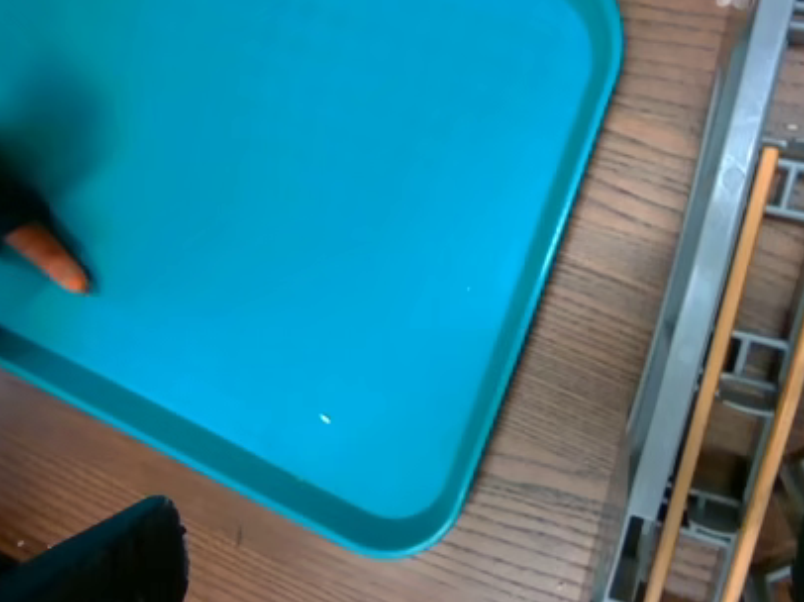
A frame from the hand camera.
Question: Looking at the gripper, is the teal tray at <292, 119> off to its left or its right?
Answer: left

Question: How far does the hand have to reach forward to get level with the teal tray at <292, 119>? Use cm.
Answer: 26.8

